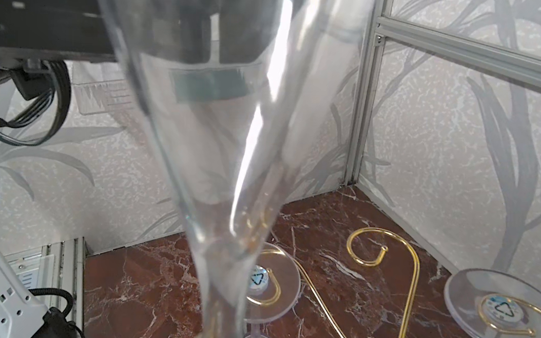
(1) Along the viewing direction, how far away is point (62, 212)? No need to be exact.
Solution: About 719 millimetres from the camera.
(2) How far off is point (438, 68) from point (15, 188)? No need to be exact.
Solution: Around 885 millimetres, point to point.
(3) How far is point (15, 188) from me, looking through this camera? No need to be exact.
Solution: Looks like 647 millimetres.
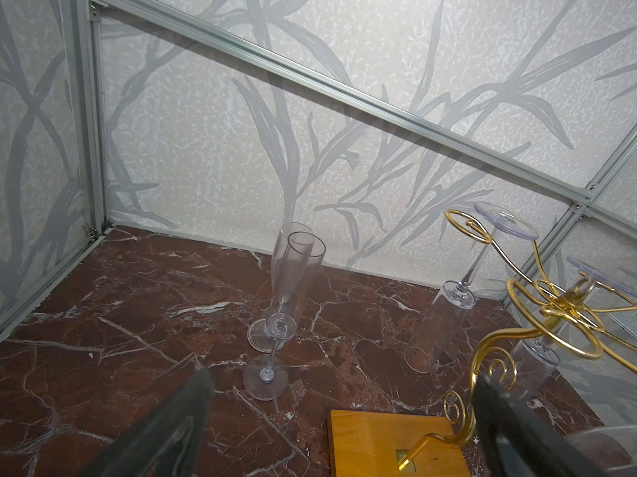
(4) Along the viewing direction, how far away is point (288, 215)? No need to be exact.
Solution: About 684 millimetres from the camera.
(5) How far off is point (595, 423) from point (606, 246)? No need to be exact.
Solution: Around 424 millimetres, point to point.
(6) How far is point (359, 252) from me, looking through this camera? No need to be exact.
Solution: Looks like 764 millimetres.
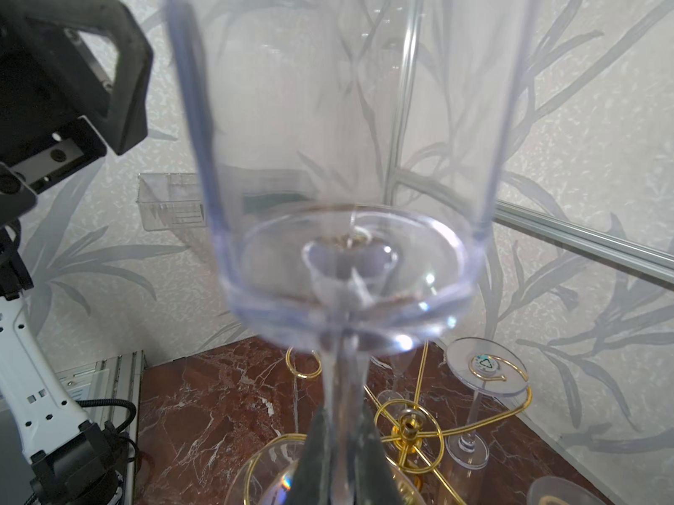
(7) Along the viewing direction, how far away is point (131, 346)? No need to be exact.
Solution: About 703 millimetres from the camera.
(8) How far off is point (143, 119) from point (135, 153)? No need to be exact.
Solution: Around 547 millimetres, point to point.
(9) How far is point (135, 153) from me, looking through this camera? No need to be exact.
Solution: Looks like 566 millimetres.
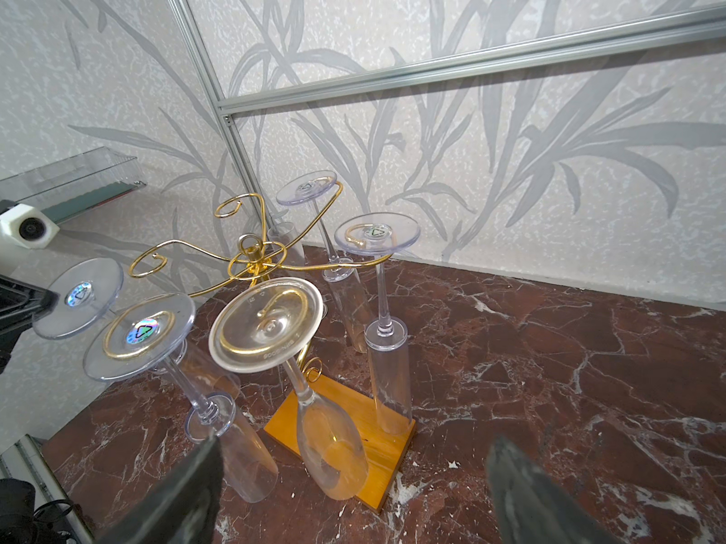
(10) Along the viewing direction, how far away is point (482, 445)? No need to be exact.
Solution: About 430 millimetres from the camera.
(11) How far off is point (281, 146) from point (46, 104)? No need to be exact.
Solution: Around 463 millimetres, point to point.
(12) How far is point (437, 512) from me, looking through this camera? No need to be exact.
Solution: Looks like 381 millimetres.
